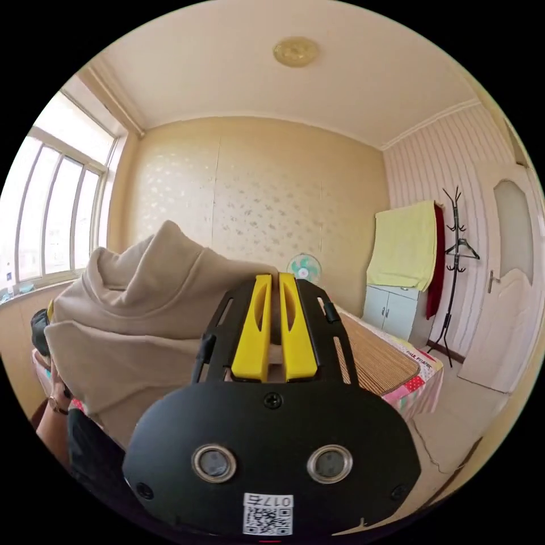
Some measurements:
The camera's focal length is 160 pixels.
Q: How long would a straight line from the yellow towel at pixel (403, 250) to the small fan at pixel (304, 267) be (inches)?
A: approx. 55.8 in
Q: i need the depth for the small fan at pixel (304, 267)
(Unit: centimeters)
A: approx. 186.0 cm
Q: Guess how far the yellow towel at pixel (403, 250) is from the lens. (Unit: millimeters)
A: approx. 1700 mm
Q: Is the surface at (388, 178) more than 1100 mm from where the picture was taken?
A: yes
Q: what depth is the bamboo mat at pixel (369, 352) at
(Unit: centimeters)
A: approx. 73.4 cm
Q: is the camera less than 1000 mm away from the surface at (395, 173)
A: no
